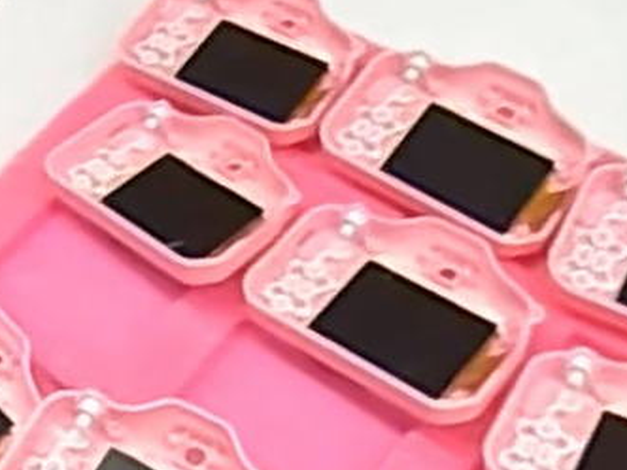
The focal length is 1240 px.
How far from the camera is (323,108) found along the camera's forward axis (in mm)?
439

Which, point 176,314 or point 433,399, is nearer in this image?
point 433,399

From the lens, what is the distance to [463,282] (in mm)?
406

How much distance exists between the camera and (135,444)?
37.2 cm

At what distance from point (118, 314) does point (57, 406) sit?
0.167ft

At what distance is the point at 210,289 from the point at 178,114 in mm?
74

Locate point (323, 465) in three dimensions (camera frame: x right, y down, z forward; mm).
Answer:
(3, 68, 376)

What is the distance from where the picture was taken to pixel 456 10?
1.764ft

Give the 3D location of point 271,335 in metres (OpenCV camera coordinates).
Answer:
(-0.014, 0.032, 0.399)

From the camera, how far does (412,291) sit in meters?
0.408

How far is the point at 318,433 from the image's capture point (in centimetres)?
38.3

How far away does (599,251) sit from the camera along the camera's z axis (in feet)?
1.322

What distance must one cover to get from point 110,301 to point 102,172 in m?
0.049

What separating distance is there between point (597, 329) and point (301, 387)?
0.092 m

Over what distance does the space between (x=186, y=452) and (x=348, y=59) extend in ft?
0.512

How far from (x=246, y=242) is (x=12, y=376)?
0.088 m

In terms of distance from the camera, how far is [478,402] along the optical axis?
1.201 feet

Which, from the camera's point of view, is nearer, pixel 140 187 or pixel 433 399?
pixel 433 399

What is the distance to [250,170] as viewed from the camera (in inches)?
17.09

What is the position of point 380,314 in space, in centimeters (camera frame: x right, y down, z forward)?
(2.1, 2.5, 39.7)
